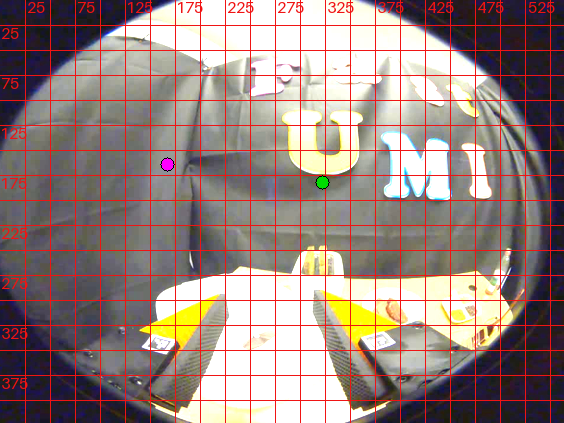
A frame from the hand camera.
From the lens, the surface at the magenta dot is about 78.3 centimetres away.
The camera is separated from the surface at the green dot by 76.4 centimetres.
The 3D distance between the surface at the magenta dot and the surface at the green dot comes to 75.0 centimetres.
